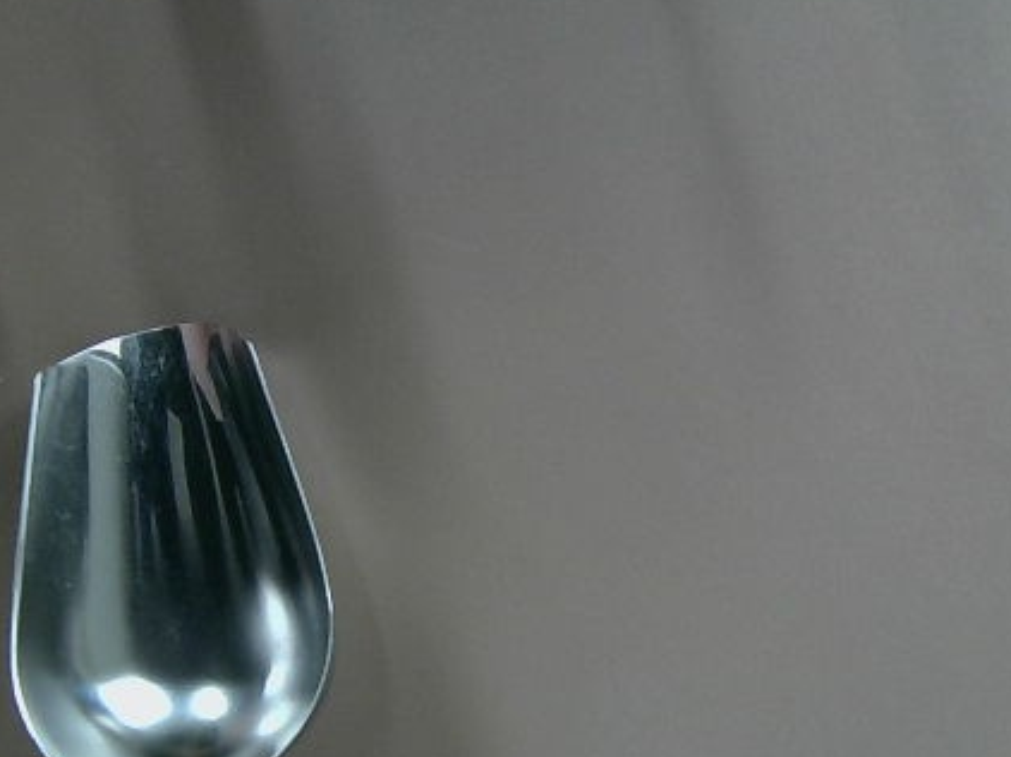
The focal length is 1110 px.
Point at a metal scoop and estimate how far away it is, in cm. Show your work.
Position in the image: (168, 580)
Edge pixels: (13, 680), (324, 680)
Apparent span = 324 - 13 = 311 px
Physical span ~ 9.4 cm
Depth = focal length * physical span / apparent span = 1110 * 9.4 / 311 = 33.5 cm
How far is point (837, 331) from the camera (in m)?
0.363
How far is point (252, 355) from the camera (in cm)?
34.8
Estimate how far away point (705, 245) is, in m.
0.363
